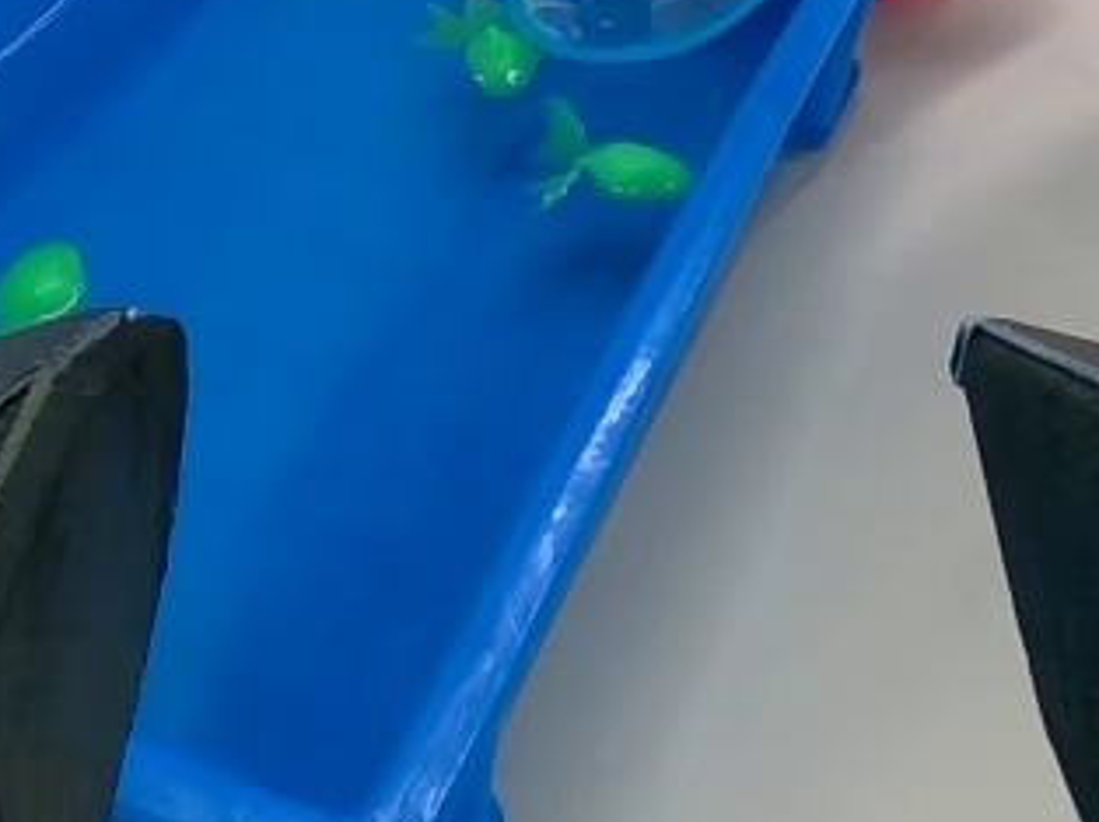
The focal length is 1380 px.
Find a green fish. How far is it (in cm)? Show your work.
Pixel: (628, 169)
Endpoints: (544, 152), (663, 152)
Span in the image = 663 - 544 = 119 px
Physical span ≈ 2.7 cm
Depth = focal length × physical span / span in the image = 1380 × 2.7 / 119 = 31.3 cm
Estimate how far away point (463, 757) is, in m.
0.153
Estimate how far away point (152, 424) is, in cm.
9.0
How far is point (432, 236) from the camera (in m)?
0.291
